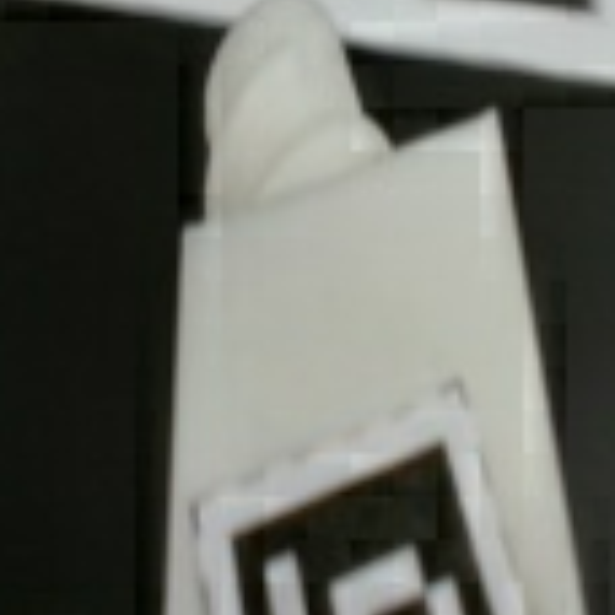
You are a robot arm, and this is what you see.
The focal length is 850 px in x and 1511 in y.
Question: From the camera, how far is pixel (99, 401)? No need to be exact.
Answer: Maybe 7 inches.

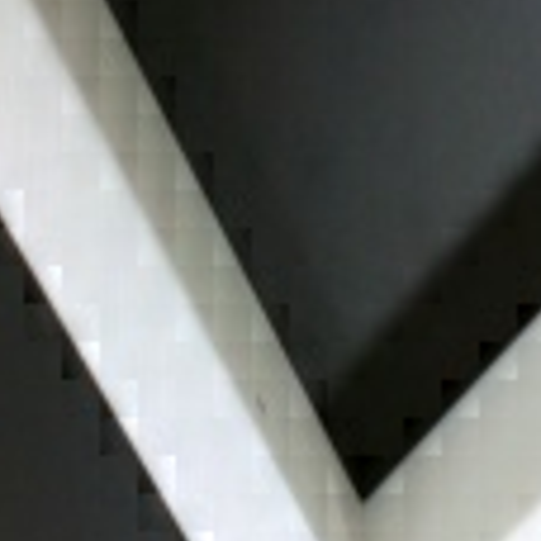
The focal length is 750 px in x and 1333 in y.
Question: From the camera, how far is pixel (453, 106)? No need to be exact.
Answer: Maybe 6 inches.

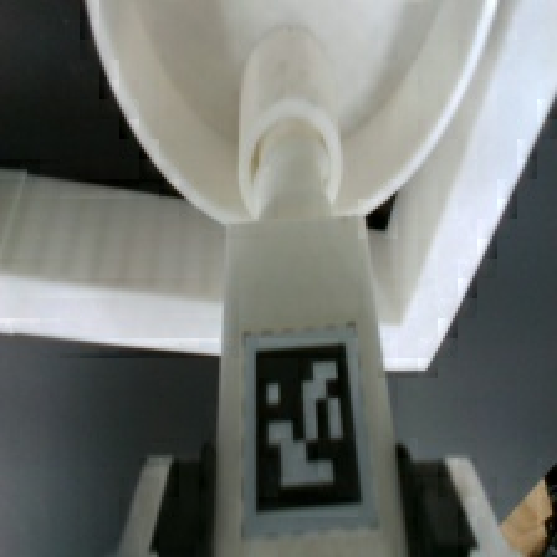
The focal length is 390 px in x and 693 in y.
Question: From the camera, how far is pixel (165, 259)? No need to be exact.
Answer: Maybe 6 inches.

